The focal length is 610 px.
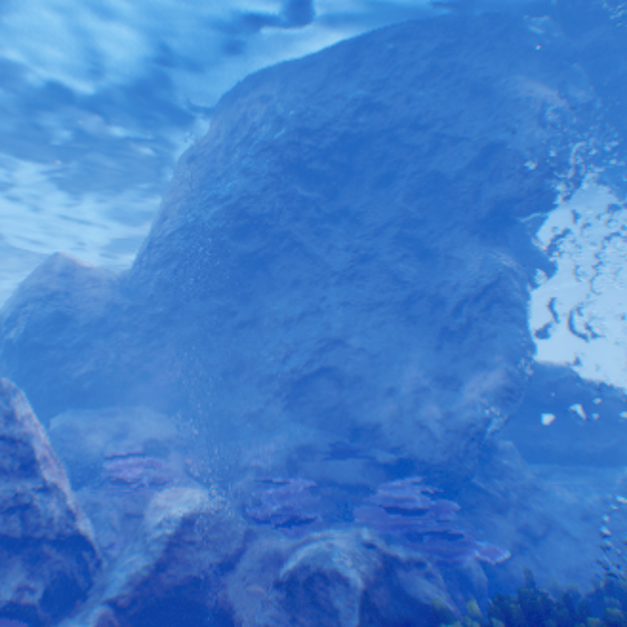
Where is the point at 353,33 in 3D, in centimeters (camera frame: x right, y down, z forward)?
(85, -643, 1355)

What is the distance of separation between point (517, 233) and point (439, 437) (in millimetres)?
5886

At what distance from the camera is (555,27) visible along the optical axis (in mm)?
13794

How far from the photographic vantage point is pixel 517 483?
41.5ft

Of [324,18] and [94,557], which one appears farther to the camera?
[324,18]

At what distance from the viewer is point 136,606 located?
8292mm

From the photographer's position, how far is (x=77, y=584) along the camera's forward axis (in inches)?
333

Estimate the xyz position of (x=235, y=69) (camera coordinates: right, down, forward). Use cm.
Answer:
(-198, -605, 1441)

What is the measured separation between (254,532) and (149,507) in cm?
171

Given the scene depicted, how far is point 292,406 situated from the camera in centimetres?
1279

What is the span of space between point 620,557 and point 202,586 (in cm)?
766

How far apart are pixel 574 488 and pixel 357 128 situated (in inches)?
335

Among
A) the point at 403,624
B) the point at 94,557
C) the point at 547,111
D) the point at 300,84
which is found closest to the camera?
the point at 403,624

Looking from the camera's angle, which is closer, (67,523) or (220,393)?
(67,523)

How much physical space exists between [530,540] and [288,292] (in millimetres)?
6484

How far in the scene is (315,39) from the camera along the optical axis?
44.6 ft

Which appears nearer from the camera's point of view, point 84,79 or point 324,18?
point 324,18

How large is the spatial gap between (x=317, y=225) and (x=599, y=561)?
8135mm

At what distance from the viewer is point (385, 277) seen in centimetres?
1361

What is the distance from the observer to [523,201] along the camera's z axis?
12725 mm

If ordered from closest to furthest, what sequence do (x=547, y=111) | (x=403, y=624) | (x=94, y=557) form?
(x=403, y=624), (x=94, y=557), (x=547, y=111)

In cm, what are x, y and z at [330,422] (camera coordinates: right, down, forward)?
(25, 214, 1280)

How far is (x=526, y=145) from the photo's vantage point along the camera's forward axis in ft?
41.2
